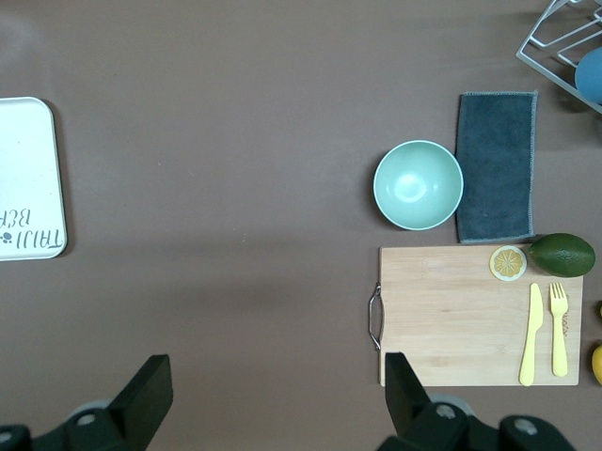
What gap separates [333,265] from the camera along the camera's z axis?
605 millimetres

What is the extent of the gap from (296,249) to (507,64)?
44.8 cm

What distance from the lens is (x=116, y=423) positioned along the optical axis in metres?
0.11

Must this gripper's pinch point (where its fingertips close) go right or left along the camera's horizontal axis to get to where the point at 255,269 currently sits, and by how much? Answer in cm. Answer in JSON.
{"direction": "left", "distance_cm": 6.9}

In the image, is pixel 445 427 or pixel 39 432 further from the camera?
pixel 39 432

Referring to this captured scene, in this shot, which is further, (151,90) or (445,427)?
(151,90)

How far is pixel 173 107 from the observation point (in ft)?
1.93

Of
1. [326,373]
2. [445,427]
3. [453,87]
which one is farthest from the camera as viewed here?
[326,373]

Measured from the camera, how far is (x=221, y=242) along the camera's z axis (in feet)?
1.99

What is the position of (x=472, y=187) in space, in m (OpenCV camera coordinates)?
(0.274, -0.064, 0.586)

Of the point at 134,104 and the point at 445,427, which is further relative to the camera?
the point at 134,104

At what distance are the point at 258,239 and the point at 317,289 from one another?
0.427 feet

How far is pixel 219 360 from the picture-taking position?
24.56 inches

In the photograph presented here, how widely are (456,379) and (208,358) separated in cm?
42.2

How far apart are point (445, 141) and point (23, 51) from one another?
0.70 metres

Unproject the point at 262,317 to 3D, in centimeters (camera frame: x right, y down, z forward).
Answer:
(-6.8, 15.3, 61.5)

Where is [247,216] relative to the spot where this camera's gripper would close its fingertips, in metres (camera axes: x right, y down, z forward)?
(-0.080, -0.077, 0.438)

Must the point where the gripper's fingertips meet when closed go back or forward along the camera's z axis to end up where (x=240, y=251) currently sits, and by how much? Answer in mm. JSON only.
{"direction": "forward", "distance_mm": 443}

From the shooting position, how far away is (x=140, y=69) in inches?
23.06

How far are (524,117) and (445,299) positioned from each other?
1.038 feet

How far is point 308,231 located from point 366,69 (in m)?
0.28

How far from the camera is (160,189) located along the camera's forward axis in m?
0.60

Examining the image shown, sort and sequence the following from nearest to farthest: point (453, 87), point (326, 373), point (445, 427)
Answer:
1. point (445, 427)
2. point (453, 87)
3. point (326, 373)

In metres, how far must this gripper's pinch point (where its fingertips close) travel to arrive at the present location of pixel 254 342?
0.48

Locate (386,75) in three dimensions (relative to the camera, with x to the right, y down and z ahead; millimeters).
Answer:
(132, -241, 577)

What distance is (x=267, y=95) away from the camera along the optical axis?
584 millimetres

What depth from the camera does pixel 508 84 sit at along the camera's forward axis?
0.57 meters
